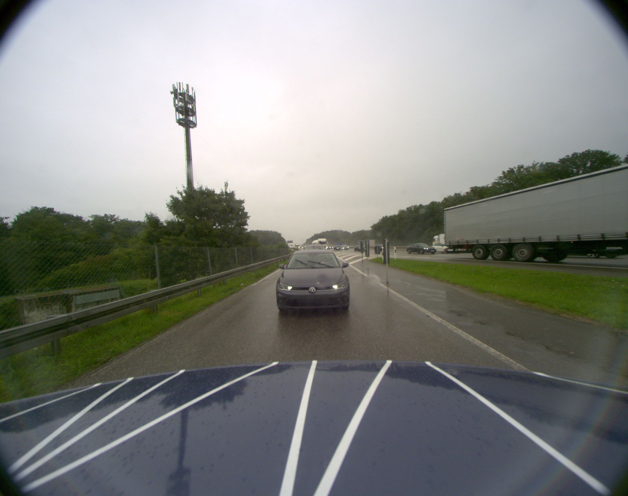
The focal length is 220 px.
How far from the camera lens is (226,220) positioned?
53.7ft

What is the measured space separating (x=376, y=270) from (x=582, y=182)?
9838 millimetres

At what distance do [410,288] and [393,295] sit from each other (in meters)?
1.22

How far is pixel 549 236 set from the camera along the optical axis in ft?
35.7

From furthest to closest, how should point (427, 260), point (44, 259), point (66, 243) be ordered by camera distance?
point (66, 243)
point (44, 259)
point (427, 260)

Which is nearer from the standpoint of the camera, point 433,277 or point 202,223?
point 433,277

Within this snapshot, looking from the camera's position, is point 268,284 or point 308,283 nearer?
point 308,283

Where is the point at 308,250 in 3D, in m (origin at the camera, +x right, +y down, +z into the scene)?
(-0.54, -0.04, 16.90)

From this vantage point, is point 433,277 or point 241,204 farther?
point 241,204

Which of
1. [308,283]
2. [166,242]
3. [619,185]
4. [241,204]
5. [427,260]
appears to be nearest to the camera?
[308,283]

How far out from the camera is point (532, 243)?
11690mm

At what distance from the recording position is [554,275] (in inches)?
300

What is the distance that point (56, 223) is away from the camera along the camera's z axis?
186 feet

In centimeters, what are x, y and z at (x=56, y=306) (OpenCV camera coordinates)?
(-3091, 661, 2633)

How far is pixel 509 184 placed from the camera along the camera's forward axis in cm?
6906

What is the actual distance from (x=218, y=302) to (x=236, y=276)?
257 centimetres

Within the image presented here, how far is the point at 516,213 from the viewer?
12.5m

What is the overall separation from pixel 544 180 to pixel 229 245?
86794 mm

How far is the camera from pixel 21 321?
24.4 meters

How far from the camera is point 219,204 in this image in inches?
649

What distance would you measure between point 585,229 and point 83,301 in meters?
44.5

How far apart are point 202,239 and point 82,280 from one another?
37.7 m

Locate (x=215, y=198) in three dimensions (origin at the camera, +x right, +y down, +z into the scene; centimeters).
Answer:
(-753, -394, 1675)
